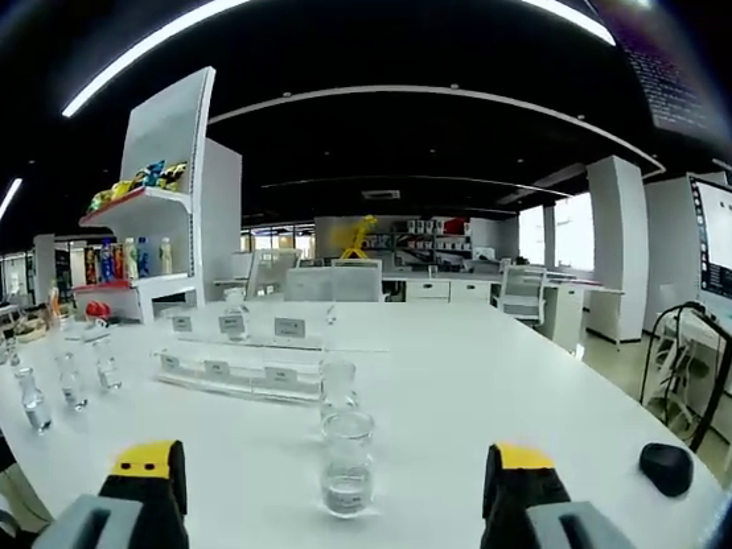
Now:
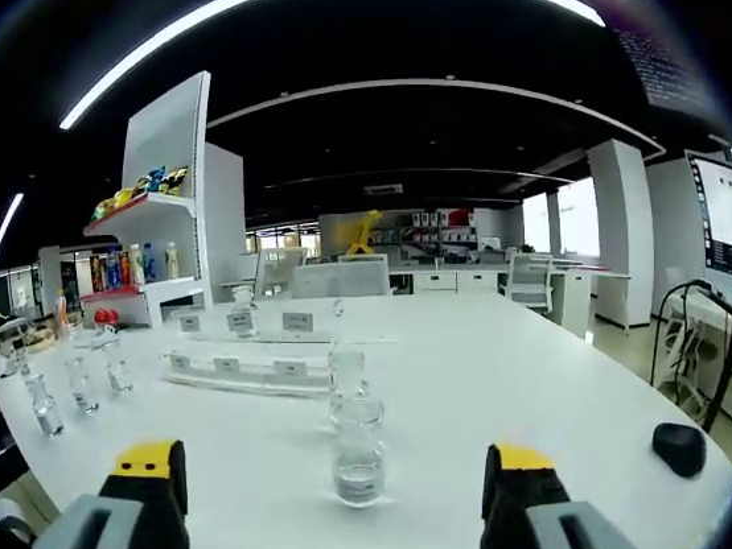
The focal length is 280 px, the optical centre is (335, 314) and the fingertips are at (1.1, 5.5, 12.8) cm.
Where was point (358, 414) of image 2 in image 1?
[348, 429]
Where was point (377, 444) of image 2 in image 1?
[365, 458]
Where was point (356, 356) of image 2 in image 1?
[346, 368]
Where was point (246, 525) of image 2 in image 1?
[236, 531]
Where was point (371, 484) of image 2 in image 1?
[359, 497]
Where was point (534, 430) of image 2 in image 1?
[523, 444]
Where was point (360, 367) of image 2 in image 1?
[350, 378]
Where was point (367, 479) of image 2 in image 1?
[355, 492]
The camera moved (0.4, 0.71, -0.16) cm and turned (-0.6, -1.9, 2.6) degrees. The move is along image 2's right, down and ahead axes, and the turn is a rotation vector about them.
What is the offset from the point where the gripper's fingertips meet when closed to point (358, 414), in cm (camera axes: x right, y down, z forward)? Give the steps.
Same point in image 1: (348, 429)
Lens distortion: too large to triangulate
Depth by eye: about 18.1 cm
Right of the camera: about 1.6 cm
Down from the camera: about 6.8 cm
Offset = (right, down, depth) - fingertips = (1.6, 6.8, 18.1) - (1.1, 5.5, 12.8) = (0.5, 1.3, 5.3) cm
Between the fingers? no
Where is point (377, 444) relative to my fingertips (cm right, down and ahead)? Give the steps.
Same point in image 1: (365, 458)
Lens distortion: too large to triangulate
Depth by eye: about 18.7 cm
Right of the camera: about 3.1 cm
Down from the camera: about 9.5 cm
Offset = (right, down, depth) - fingertips = (3.1, 9.5, 18.7) - (1.1, 5.5, 12.8) = (2.0, 4.0, 5.9) cm
Between the fingers? no
